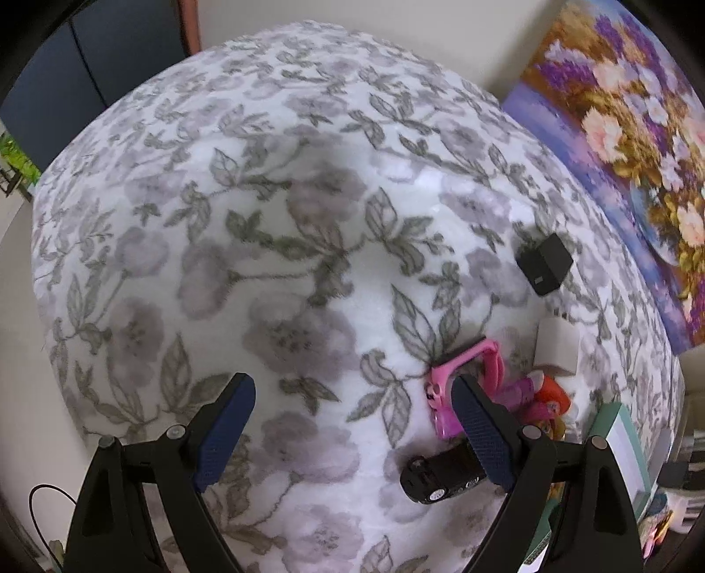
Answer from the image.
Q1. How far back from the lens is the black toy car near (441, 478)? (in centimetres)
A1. 13 cm from the camera.

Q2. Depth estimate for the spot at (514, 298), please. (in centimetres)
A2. It's about 20 cm away.

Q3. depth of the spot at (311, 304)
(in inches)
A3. Depth: 7 in.

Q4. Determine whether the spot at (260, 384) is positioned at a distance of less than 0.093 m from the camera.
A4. no

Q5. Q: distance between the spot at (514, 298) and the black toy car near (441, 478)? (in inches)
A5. roughly 6 in

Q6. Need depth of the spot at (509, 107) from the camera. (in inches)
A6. About 11 in from the camera.

